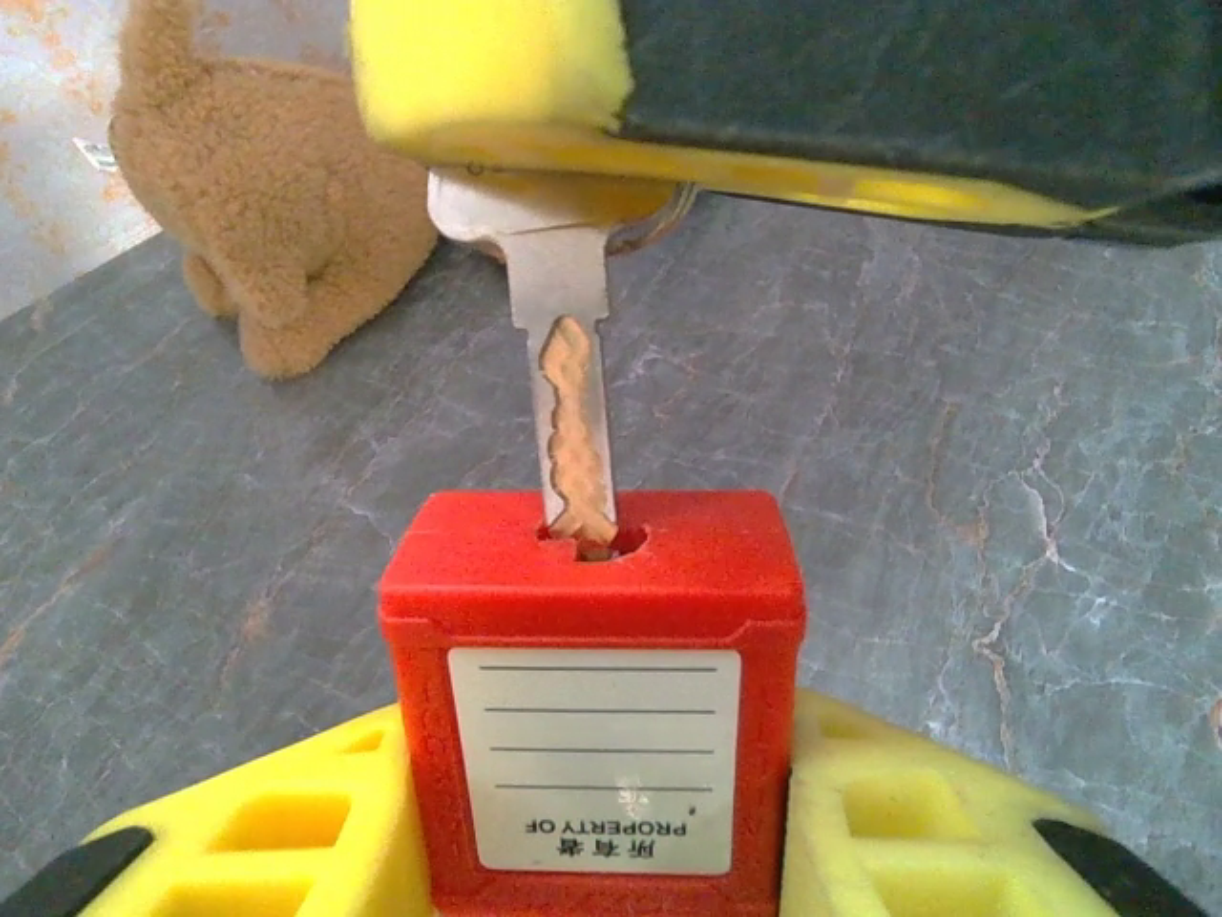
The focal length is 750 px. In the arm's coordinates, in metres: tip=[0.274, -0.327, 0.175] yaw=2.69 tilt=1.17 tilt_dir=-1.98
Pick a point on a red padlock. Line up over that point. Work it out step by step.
Red padlock: at (594, 669)
Going straight down, the gripper lands at: (611, 738)
Gap right in the picture ≈ 0.002 m
Gap up in the picture ≈ -0.004 m
Picture right, in the arm's axes = (cos(yaw), sin(yaw)) = (cos(2.69), sin(2.69)) = (-0.900, 0.436)
Picture up, in the arm's axes = (-sin(yaw), cos(yaw)) = (-0.436, -0.900)
Move = gap right · picture right + gap up · picture up = 0.002 · (-0.900, 0.436) + (-0.004) · (-0.436, -0.900) = (0.000, 0.004) m
New position = tip + move = (0.274, -0.327) + (0.000, 0.004) = (0.274, -0.323) m
Length of the move = √(0.000² + 0.004²) = 0.004 m
Lined up before moving (within 0.02 m)? 0.004 < 0.02, so yes
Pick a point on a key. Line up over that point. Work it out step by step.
Key: at (569, 365)
Going straight down, the gripper lands at: (611, 738)
Gap right in the picture ≈ 0.002 m
Gap up in the picture ≈ 0.021 m
Picture right, in the arm's axes = (cos(yaw), sin(yaw)) = (cos(2.69), sin(2.69)) = (-0.900, 0.436)
Picture up, in the arm's axes = (-sin(yaw), cos(yaw)) = (-0.436, -0.900)
Move = gap right · picture right + gap up · picture up = 0.002 · (-0.900, 0.436) + 0.021 · (-0.436, -0.900) = (-0.011, -0.018) m
New position = tip + move = (0.274, -0.327) + (-0.011, -0.018) = (0.263, -0.345) m
Length of the move = √((-0.011)² + (-0.018)²) = 0.021 m
Lined up before moving (within 0.02 m)? 0.021 ≥ 0.02, so no
